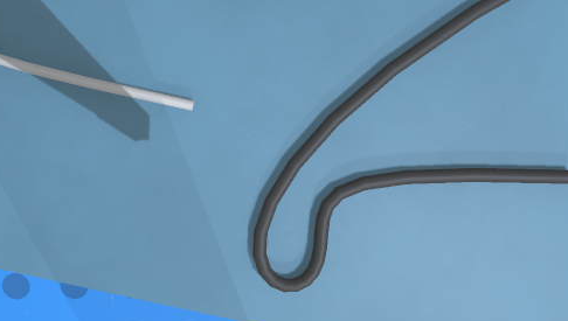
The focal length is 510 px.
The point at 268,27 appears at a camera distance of 8.1 in.
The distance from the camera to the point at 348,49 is 8.3 in.
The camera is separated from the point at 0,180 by 7.6 in.
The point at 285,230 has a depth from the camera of 8.6 in.
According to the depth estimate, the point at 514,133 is 9.0 in from the camera.
